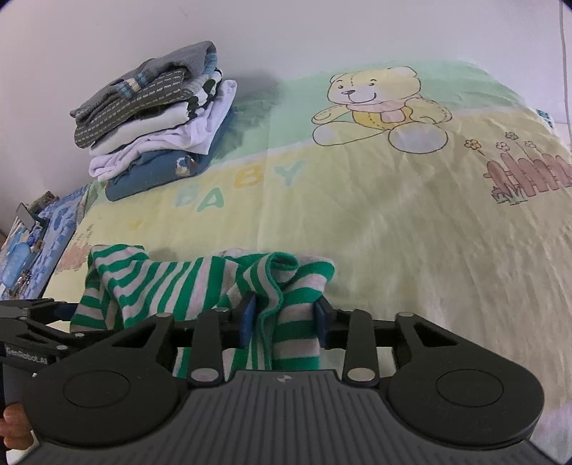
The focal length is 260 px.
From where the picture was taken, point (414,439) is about 3.5 cm away.
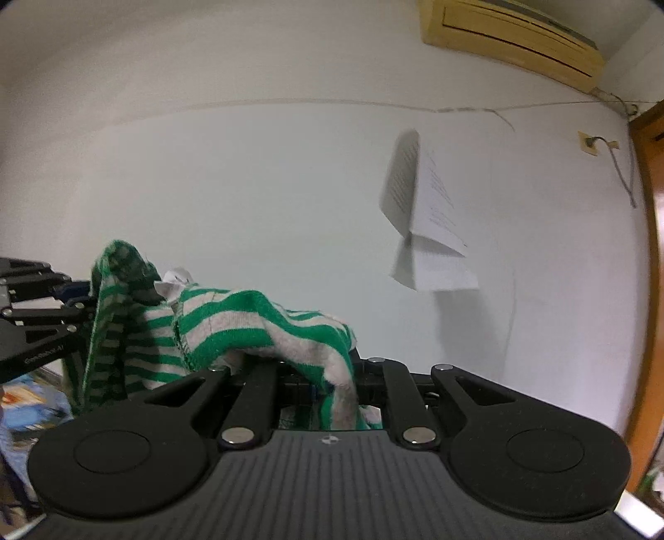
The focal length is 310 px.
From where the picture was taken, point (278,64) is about 80.7 cm away.
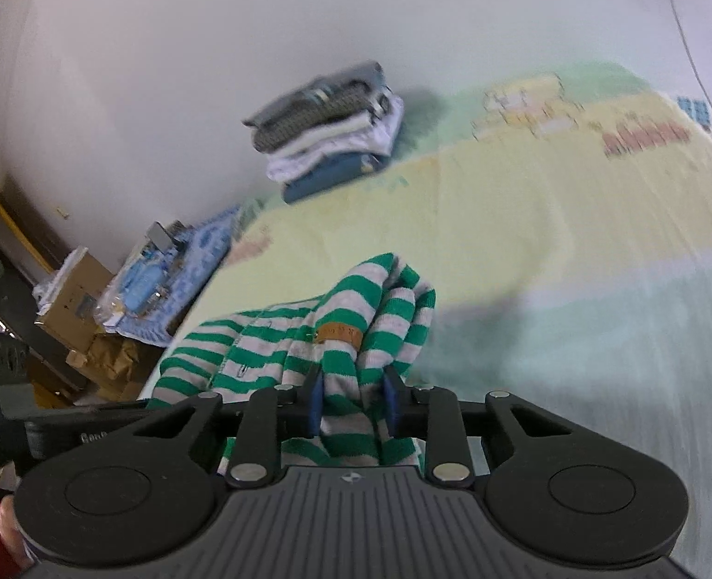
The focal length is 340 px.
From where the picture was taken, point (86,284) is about 107.1 cm away.
